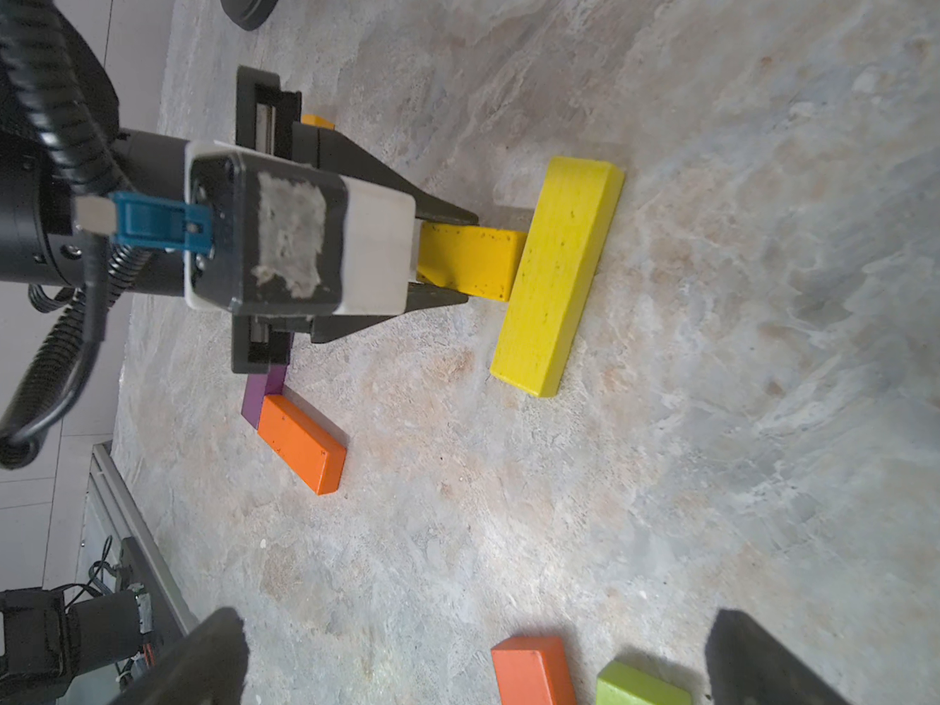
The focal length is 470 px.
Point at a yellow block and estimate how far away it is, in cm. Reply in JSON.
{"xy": [582, 184], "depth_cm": 19.1}
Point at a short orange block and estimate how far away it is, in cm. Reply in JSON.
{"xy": [309, 449], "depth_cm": 31.0}
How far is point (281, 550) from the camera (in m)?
0.356
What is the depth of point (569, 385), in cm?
20.8
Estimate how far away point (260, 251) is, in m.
0.110
